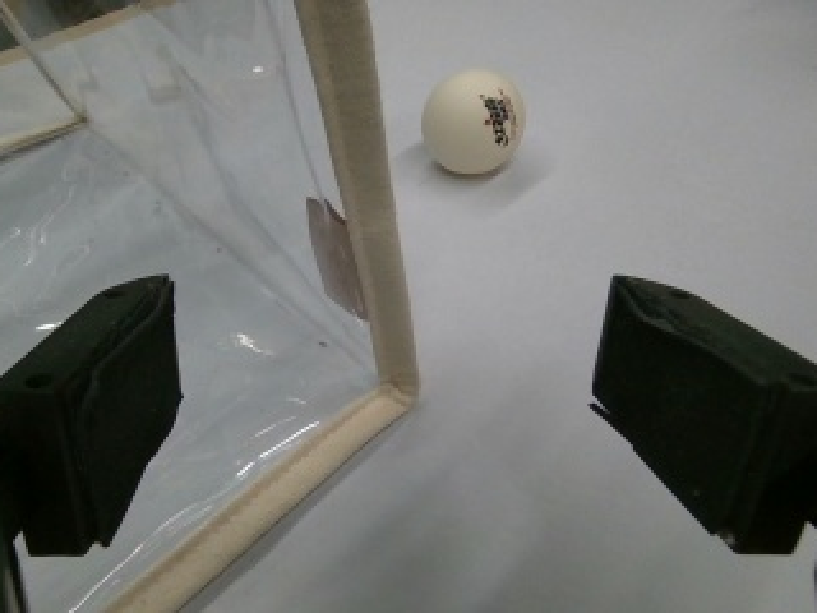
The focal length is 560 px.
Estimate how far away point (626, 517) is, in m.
0.131
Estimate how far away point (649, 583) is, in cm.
12.1
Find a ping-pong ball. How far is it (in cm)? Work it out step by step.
Position in the image: (476, 108)
Edge pixels: (422, 121), (524, 121)
Size in pixels = 524 - 422 = 102 px
Actual size ~ 3.8 cm
Distance from the camera = focal length * actual size / size in pixels = 560 * 3.8 / 102 = 20.9 cm
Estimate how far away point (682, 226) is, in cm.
19.7
